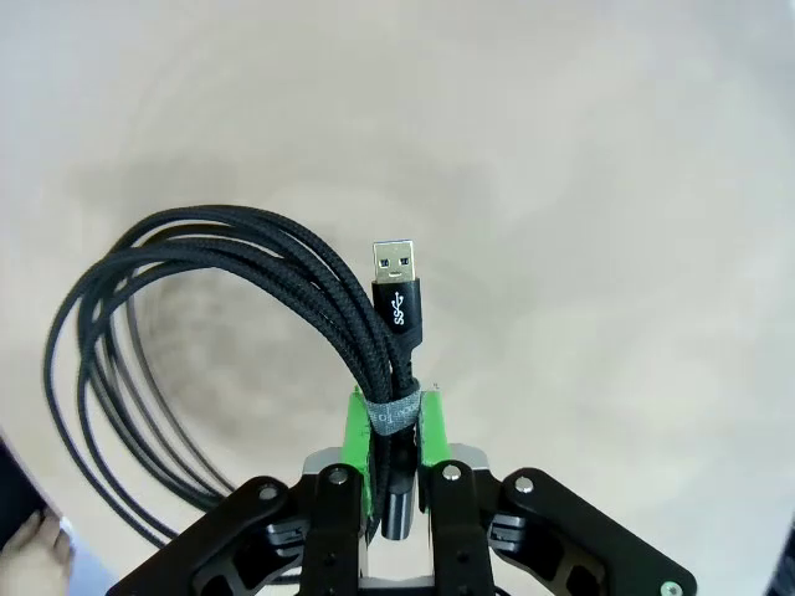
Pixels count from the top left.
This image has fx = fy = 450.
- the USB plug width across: 1.4 cm
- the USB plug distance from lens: 13.0 cm
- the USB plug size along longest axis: 3.1 cm
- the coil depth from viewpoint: 12.3 cm
